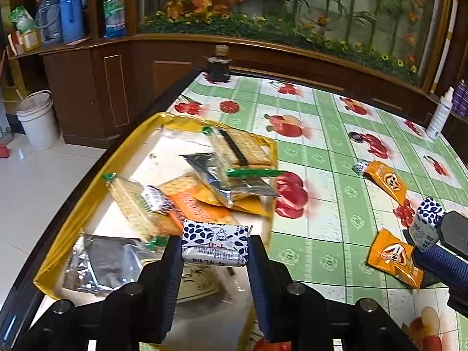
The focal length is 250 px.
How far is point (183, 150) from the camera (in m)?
0.364
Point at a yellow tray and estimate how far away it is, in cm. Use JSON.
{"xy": [59, 256], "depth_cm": 19.0}
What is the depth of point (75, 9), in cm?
103.6
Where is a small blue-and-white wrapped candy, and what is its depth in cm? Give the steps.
Position in the image: (216, 247)
Opposite edges: (213, 265), (217, 224)
Apparent span = √((217 - 213)² + (265 - 224)²) = 41 px
Physical span ≈ 2.1 cm
Depth = focal length × physical span / apparent span = 250 × 2.1 / 41 = 12.8 cm
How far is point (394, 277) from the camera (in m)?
0.223
